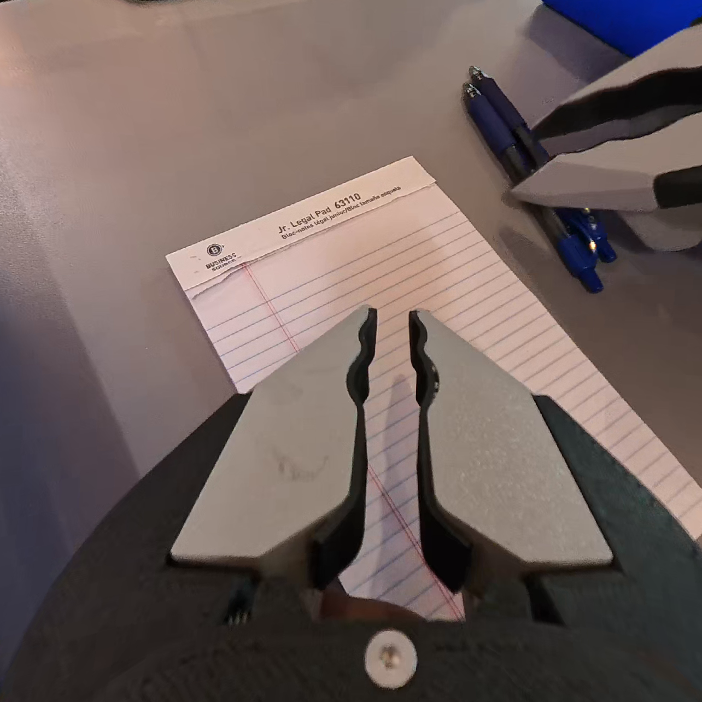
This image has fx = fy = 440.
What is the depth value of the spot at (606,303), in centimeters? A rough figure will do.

19 centimeters

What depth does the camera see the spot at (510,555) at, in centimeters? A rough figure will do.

6 centimeters

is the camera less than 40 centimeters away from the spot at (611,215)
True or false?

true

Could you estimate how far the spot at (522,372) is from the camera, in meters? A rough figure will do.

0.17 meters

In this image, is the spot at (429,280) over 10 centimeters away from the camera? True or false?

true

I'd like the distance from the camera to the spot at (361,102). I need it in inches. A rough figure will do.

10 inches

